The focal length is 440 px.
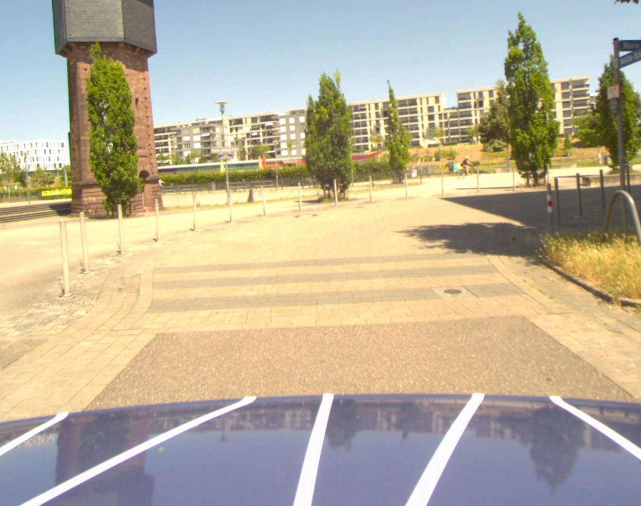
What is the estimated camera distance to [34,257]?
9983 mm

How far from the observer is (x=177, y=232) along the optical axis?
12.5m

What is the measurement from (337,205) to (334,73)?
17.3 ft

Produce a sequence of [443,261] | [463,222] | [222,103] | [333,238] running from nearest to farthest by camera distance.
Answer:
[443,261] < [333,238] < [463,222] < [222,103]

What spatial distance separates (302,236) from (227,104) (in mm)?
10978

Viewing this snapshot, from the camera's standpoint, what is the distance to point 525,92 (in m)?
18.0

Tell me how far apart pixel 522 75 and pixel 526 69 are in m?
0.79

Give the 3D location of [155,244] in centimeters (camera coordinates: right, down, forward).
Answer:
(-373, -24, 1039)

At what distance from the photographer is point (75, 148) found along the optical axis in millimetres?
31536

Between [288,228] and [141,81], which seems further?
[141,81]

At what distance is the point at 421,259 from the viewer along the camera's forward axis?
25.2ft

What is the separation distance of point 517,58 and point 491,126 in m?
20.9

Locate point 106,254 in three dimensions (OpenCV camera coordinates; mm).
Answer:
(-4528, -15, 9745)

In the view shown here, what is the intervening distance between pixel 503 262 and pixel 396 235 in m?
3.23

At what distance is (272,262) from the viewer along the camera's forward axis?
8093 mm

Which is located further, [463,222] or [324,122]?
[324,122]

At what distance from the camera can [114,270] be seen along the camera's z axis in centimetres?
815

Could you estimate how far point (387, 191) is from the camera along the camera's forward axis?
24.3 metres

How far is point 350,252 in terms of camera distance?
28.0 ft

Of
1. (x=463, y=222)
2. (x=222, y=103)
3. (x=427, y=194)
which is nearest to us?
(x=463, y=222)

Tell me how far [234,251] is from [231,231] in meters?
3.12

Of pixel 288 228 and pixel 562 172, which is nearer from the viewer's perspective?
pixel 288 228

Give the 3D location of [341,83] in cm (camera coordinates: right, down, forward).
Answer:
(100, -715, 1783)
